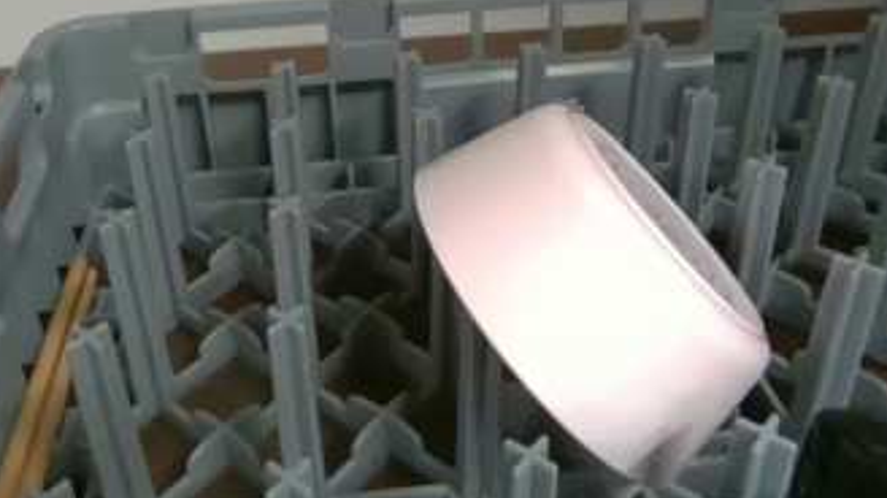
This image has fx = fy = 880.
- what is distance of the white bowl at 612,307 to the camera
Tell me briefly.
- 220 millimetres.
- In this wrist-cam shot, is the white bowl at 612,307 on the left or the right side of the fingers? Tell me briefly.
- right
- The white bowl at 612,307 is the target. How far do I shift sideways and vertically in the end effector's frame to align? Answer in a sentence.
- Move 63 millimetres right and 61 millimetres down.
